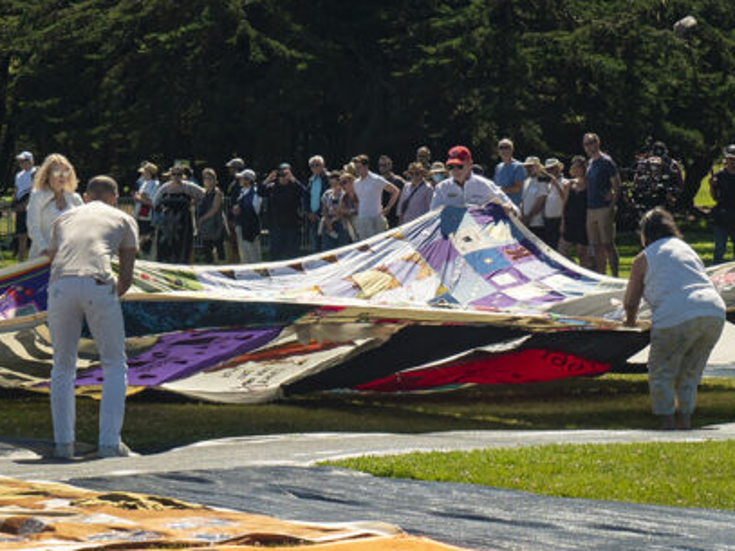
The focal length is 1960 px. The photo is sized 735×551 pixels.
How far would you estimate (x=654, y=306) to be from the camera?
14.1 m

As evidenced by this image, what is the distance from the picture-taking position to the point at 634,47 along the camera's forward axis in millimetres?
42580

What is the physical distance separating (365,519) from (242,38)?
33287 millimetres

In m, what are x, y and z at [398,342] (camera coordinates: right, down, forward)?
(0.23, 0.51, 14.97)

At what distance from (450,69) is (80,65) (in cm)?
885

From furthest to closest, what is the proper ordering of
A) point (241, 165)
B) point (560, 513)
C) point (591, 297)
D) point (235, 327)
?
point (241, 165) → point (591, 297) → point (235, 327) → point (560, 513)

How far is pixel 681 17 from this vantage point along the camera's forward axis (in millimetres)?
45770

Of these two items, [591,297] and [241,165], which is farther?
[241,165]

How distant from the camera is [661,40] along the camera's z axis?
4269 centimetres

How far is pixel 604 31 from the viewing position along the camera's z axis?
4217 centimetres

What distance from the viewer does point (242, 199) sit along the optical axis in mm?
31633

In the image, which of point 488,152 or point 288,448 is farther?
point 488,152

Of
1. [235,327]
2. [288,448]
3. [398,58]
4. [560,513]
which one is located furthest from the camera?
[398,58]

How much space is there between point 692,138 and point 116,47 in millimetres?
12875

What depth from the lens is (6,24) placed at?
44818mm

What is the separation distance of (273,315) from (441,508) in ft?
16.7

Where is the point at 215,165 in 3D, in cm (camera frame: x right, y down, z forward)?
(-345, -250, 4443)

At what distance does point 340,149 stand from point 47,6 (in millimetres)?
7419

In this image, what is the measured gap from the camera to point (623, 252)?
40157mm

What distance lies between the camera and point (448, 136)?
142 feet

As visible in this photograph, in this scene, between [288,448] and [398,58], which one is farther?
[398,58]

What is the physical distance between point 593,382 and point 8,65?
36.8 m

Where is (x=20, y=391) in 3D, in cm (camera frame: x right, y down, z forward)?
(-295, 98, 1672)
